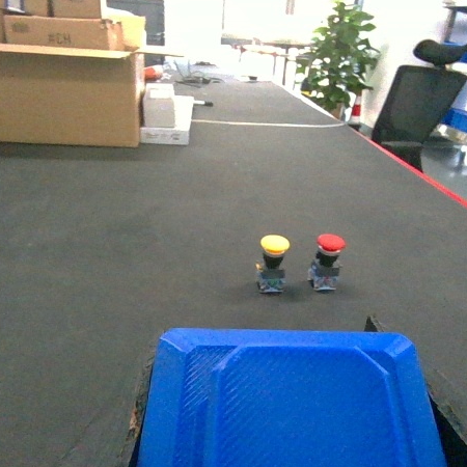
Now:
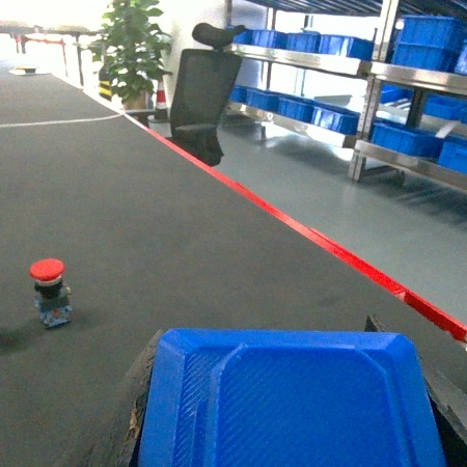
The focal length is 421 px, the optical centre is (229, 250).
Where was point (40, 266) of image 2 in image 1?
[325, 238]
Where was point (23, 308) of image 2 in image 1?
[294, 271]
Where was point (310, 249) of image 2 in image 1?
out of view
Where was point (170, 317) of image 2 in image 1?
[422, 307]
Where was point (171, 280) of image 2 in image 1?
[417, 277]
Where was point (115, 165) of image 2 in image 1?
[345, 168]
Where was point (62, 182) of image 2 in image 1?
[302, 176]
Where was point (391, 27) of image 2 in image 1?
out of view
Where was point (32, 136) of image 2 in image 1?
[270, 134]
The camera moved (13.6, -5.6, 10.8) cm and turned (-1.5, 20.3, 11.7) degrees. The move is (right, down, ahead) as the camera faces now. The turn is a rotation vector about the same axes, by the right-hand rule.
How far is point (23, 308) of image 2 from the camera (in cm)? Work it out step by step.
Same point in image 1: (294, 271)
Lens distortion: small
Corrected for the turn = (294, 271) rotated by (1.5, -20.3, -11.7) degrees = (146, 262)
Parallax in x = 146 - 23 = 123 px
Pixels from centre = 146 - 229 = -83 px
Depth = (focal length × move right - pixels from centre × move ahead) / parallax = (421 × 13.6 - (-83) × 10.8) / 123 = (5725.6 - (-896.4)) / 123 = 6622 / 123 = 53.8 cm
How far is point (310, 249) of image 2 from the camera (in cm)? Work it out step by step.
Same point in image 1: out of view, so can't triangulate
Estimated depth ≈ 72.8 cm
